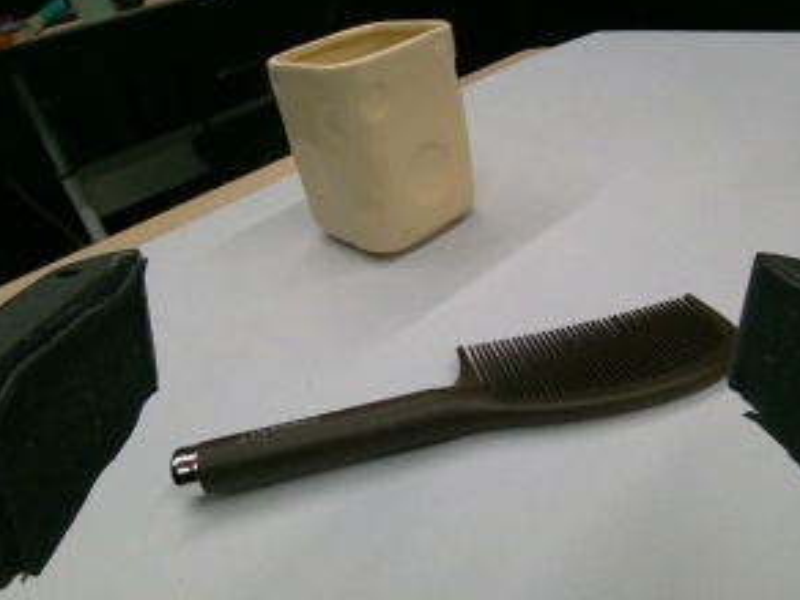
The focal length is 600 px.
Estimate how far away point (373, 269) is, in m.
0.33
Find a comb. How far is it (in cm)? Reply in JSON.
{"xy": [620, 363], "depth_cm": 22.4}
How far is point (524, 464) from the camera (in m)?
0.20
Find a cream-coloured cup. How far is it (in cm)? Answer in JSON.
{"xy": [365, 86], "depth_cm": 28.2}
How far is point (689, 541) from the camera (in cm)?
16.9
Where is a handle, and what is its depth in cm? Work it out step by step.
Pixel: (261, 456)
Opposite edges: (177, 477), (484, 404)
Span in pixels = √((484 − 177)² + (477 − 404)²) = 316 px
Actual span ≈ 11.1 cm
Depth = focal length × actual span ÷ span in pixels = 600 × 11.1 ÷ 316 = 21.1 cm
